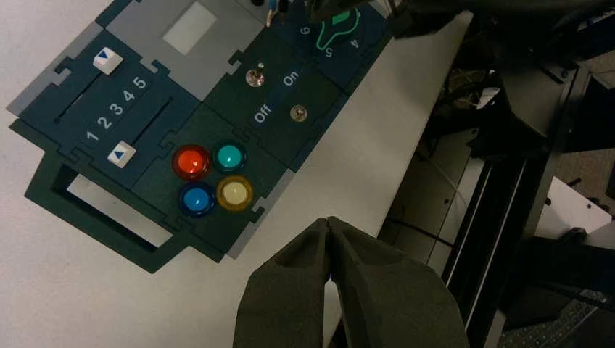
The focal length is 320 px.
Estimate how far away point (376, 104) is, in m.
0.434
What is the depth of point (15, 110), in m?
0.248
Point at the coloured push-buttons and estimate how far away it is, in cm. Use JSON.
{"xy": [233, 191], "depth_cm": 28.4}
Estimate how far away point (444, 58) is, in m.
0.470
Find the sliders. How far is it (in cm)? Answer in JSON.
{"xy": [106, 61], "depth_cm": 25.4}
